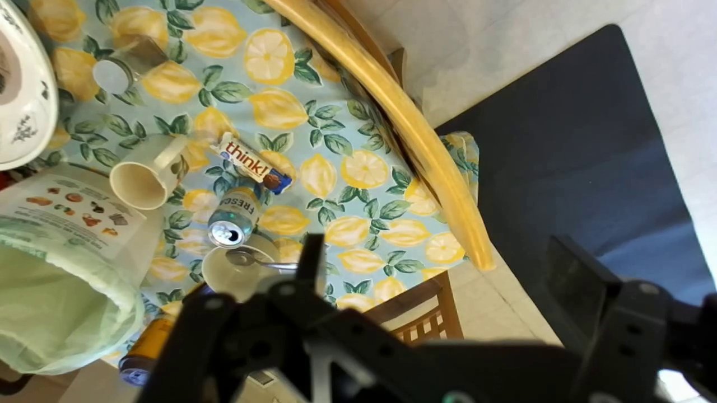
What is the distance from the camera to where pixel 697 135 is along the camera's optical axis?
1.413 meters

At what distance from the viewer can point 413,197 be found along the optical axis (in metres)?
0.716

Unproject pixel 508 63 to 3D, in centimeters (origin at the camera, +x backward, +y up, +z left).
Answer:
(-131.8, 44.7, -47.6)

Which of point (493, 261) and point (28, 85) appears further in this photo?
point (28, 85)

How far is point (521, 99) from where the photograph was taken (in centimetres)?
138.9

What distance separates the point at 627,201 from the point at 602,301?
176.9 cm

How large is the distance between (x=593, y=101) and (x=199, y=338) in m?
1.559

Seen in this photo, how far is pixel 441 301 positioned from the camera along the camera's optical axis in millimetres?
1292

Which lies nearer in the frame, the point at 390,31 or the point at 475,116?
the point at 390,31

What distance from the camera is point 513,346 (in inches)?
3.68

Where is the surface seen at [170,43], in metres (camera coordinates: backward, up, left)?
(-0.575, 0.222, 0.265)

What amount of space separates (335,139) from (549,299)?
1.735 m

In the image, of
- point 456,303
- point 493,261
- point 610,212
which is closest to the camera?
point 493,261

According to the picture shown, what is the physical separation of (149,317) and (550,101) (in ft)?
4.395

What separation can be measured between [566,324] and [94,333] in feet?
6.696

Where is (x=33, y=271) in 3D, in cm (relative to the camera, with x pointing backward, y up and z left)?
(-63.5, -10.7, 50.4)

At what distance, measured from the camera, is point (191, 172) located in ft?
2.276

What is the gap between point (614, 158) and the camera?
1.492 metres

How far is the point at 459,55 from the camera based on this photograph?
1318mm

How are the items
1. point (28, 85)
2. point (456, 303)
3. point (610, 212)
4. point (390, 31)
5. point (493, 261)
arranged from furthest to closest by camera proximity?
point (456, 303) > point (610, 212) > point (390, 31) > point (28, 85) > point (493, 261)

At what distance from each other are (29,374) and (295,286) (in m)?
0.713

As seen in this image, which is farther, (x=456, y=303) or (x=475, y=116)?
(x=456, y=303)

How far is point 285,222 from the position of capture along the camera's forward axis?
29.86 inches
